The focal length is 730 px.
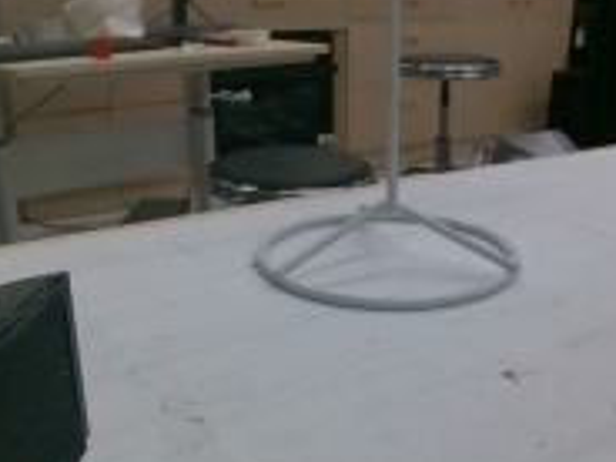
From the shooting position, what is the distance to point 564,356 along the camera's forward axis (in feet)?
0.996

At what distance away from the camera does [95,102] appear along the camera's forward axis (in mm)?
1815

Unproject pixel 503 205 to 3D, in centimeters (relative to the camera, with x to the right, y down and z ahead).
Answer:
(15.0, -1.9, 55.0)

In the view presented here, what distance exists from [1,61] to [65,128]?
1.792 feet

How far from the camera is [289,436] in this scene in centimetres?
24.5

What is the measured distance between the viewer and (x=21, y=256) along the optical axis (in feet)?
1.426

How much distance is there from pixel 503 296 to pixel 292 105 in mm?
1997

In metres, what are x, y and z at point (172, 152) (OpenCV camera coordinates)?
(-0.349, -0.203, 1.931)

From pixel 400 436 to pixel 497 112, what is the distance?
8.566 feet

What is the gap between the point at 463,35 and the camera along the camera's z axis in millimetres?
2560

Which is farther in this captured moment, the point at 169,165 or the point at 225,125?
the point at 225,125

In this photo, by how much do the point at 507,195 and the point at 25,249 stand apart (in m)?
0.359

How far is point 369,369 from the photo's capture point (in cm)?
29.4

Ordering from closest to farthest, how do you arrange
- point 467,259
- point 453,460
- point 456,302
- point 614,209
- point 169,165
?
1. point 453,460
2. point 456,302
3. point 467,259
4. point 614,209
5. point 169,165

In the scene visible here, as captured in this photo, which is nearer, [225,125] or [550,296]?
[550,296]

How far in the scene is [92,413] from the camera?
0.260 meters

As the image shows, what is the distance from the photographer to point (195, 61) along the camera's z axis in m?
1.357

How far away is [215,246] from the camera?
454mm

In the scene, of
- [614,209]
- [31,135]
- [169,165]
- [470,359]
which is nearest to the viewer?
[470,359]

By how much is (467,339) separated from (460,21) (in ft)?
7.856

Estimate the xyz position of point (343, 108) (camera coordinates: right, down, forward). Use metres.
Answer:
(0.121, -0.406, 2.452)

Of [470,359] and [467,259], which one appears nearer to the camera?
[470,359]

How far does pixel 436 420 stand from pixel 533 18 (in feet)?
8.889
